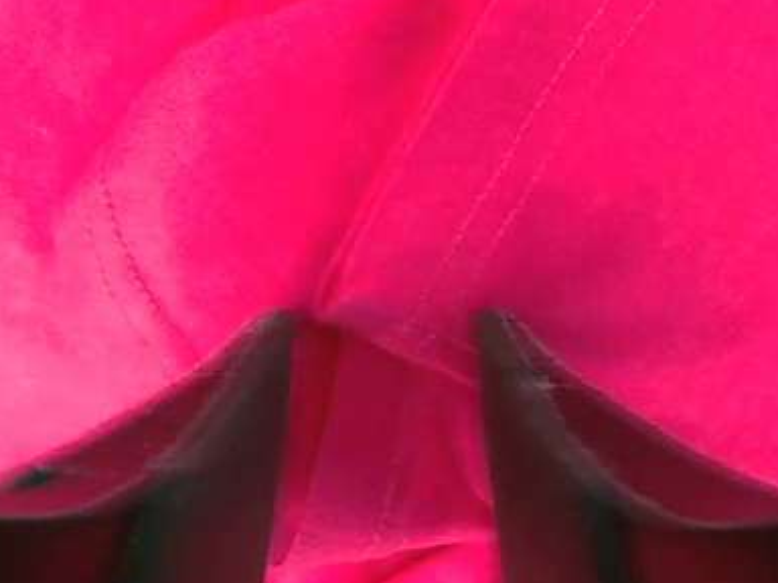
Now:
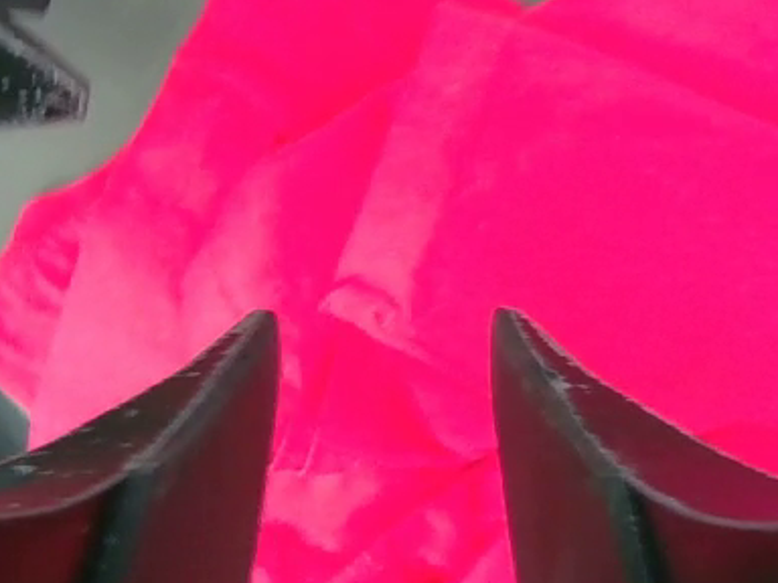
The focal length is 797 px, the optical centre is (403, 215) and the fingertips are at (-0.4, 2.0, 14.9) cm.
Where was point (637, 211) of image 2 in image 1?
out of view
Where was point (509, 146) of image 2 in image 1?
[687, 66]
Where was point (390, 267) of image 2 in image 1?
[443, 253]
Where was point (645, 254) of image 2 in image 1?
out of view
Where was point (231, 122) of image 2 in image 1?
out of view
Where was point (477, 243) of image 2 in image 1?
[601, 229]
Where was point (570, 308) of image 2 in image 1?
[731, 338]
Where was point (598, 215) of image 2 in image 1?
out of view
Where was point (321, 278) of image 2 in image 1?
[310, 251]
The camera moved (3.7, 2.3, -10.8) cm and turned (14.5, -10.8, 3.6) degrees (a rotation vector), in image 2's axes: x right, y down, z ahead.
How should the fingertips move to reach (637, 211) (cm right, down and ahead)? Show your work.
Same point in image 1: out of view, so can't triangulate
Estimated depth ~ 21.9 cm
Right of the camera = (x - centre x) * depth / focal length = (637 - 403) * 21.9 / 797 = 6.4 cm
Down from the camera = (y - centre y) * depth / focal length = (211 - 215) * 21.9 / 797 = -0.1 cm
From the fingertips = (right, down, depth) - fingertips = (6.4, -0.1, 21.9) - (-0.4, 2.0, 14.9) = (6.8, -2.1, 7.0) cm
Between the fingers? no
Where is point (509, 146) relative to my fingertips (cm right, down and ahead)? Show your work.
Same point in image 1: (687, 66)
Lens distortion: small
Without the rotation = (687, 66) rotated by (-14.5, 10.8, -3.6) degrees = (859, 242)
Shift in x = 859 - 509 = 350 px
Pixels from centre = 859 - 403 = 456 px
Depth = (focal length * move right - pixels from centre * move ahead) / shift = (797 * 3.7 - 456 * (-10.8)) / 350 = (2948.9 - (-4924.8)) / 350 = 7873.7 / 350 = 22.5 cm
Right of the camera = (x - centre x) * depth / focal length = (509 - 403) * 22.5 / 797 = 3.0 cm
Down from the camera = (y - centre y) * depth / focal length = (146 - 215) * 22.5 / 797 = -1.9 cm
From the fingertips = (right, down, depth) - fingertips = (3.0, -1.9, 22.5) - (-0.4, 2.0, 14.9) = (3.4, -3.9, 7.6) cm
Between the fingers? no
